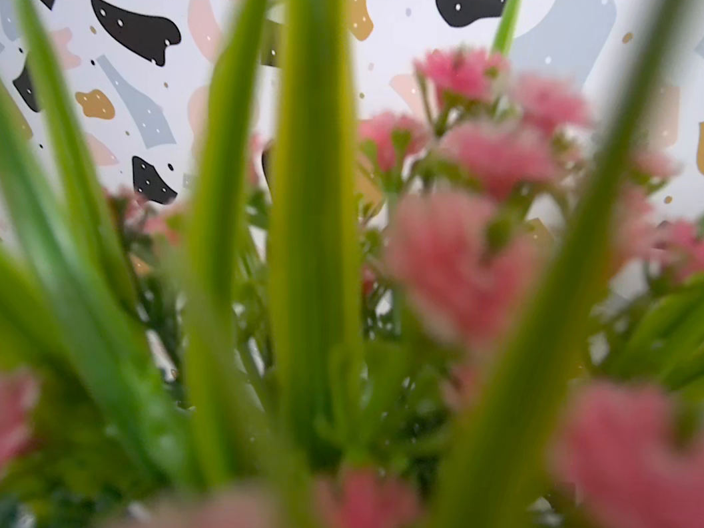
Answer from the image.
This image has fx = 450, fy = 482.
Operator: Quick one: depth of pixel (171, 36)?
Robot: 30.2cm
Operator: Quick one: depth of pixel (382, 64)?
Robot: 25.7cm
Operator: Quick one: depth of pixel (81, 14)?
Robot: 32.0cm
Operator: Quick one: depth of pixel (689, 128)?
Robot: 20.7cm
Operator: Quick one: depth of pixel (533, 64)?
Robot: 22.5cm
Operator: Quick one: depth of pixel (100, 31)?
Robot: 32.2cm
